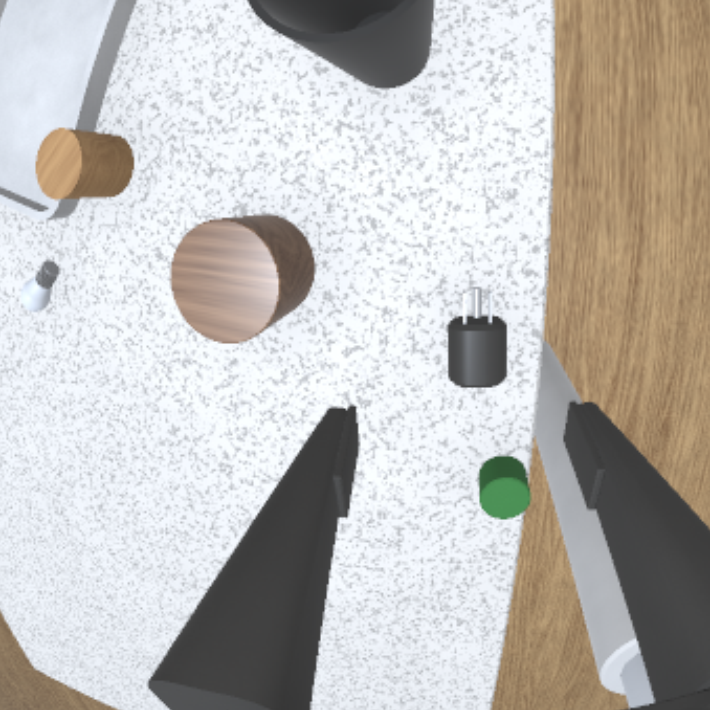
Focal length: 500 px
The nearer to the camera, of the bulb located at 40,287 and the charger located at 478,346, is the charger.
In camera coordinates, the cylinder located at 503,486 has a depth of 26cm.
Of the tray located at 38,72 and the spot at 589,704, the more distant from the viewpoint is the spot at 589,704.
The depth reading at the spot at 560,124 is 89cm.
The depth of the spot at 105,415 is 34cm.
